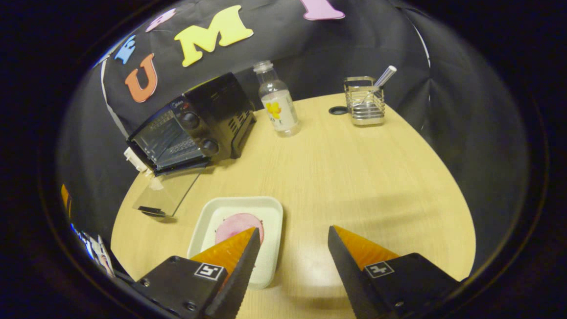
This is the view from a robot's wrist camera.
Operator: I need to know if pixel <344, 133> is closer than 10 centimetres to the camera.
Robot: No
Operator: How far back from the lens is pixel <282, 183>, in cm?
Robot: 25.5 centimetres
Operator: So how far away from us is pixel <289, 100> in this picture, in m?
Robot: 0.310 metres
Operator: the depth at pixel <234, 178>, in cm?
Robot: 30.4 centimetres
